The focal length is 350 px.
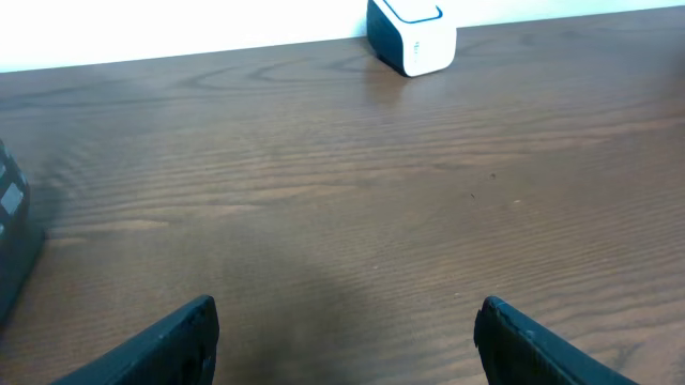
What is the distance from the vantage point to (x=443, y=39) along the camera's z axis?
0.448m

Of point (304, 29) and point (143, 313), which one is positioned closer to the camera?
point (143, 313)

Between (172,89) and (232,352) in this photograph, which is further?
(172,89)

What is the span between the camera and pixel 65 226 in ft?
0.923

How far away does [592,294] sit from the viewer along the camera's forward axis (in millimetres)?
239

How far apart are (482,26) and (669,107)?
12.49 inches

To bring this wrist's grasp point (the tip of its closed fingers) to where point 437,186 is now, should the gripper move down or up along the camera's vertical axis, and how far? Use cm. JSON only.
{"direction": "up", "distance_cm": 4.0}

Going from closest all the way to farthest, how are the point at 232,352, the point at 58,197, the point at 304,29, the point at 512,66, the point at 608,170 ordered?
the point at 232,352 → the point at 58,197 → the point at 608,170 → the point at 512,66 → the point at 304,29

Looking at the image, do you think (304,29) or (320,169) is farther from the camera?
(304,29)

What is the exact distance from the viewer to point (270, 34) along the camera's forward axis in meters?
0.540

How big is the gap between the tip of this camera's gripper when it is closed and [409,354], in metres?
0.137

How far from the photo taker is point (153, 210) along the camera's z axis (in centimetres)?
29.4

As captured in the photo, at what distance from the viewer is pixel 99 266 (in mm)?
254

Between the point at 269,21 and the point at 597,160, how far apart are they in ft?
1.545

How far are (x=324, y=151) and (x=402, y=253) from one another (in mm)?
143

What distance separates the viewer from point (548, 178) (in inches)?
12.84

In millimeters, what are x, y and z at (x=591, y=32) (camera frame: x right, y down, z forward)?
(432, -283, 603)

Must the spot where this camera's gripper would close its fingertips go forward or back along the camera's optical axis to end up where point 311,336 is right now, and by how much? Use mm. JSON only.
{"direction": "forward", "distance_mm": 122}

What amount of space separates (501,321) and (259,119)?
14.25 inches

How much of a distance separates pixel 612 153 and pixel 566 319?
0.221 meters

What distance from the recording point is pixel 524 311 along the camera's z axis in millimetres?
229

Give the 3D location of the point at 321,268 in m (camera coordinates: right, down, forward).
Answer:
(-0.017, 0.055, 0.253)

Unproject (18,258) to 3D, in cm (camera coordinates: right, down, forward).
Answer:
(-22.2, 4.4, 23.4)

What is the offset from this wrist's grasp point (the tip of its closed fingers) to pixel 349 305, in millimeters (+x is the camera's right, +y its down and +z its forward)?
(4, 41, 137)

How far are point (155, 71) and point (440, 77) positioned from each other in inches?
15.52

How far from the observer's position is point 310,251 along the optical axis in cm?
26.5

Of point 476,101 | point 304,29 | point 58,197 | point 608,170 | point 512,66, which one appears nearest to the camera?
point 58,197
